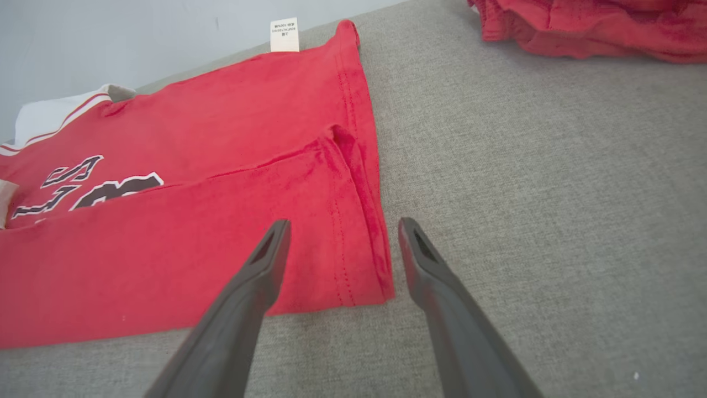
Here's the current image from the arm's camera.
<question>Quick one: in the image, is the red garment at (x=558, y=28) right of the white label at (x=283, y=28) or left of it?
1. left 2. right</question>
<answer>2.</answer>
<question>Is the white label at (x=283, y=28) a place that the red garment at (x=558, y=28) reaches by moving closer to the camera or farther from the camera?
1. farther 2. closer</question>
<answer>1.</answer>
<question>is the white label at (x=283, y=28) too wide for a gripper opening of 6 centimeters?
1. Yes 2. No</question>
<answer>2.</answer>
